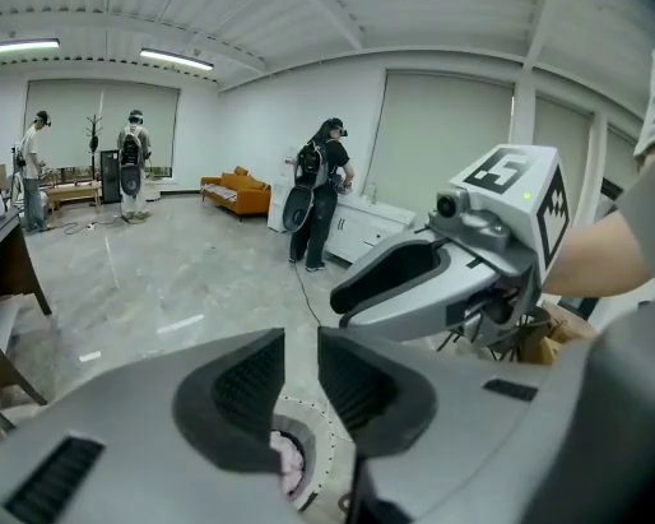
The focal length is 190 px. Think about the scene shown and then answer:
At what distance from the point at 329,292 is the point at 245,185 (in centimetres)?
266.7

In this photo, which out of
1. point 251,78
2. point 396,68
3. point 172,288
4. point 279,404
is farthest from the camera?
point 251,78

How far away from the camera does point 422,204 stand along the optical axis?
7.282 feet

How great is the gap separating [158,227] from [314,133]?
2.73 metres

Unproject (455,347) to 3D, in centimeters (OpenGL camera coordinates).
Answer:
(112.1, -75.9, -152.1)

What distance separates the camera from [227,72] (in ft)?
8.40

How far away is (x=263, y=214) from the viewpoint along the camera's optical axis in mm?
3515

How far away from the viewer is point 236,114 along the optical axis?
3255mm

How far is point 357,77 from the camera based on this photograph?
194.9 centimetres

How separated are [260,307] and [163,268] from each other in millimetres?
1060

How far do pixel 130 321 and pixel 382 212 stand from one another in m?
2.35

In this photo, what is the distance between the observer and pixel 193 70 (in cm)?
233.5

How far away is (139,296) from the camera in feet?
3.56

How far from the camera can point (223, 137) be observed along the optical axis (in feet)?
12.05

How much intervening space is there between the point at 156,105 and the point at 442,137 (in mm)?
5658

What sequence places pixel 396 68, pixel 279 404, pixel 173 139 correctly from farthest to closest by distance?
pixel 173 139 > pixel 396 68 > pixel 279 404

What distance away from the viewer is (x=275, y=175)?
3.13 meters

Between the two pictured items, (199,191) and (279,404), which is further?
(199,191)

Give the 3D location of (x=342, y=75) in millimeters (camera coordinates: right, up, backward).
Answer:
(313, 2634, -2027)

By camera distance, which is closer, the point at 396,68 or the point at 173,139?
the point at 396,68

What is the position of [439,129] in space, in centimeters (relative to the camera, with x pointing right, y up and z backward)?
(138.4, 150.6, -184.2)

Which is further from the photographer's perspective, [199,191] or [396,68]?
[199,191]

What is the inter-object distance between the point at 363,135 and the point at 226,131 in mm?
3558
